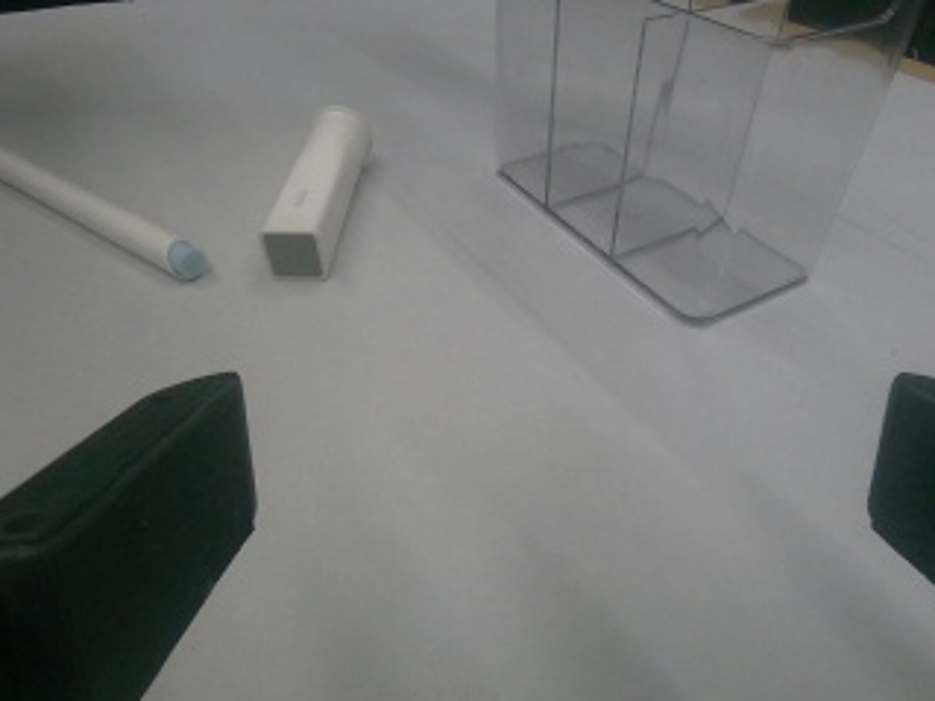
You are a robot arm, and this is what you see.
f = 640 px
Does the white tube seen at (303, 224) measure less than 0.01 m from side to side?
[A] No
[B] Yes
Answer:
A
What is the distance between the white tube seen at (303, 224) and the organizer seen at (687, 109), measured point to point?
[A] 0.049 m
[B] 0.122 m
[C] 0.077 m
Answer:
B
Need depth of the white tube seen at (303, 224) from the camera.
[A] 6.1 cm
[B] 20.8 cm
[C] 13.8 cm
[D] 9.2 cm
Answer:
B
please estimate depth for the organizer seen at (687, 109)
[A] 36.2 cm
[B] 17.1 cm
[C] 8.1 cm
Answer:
B
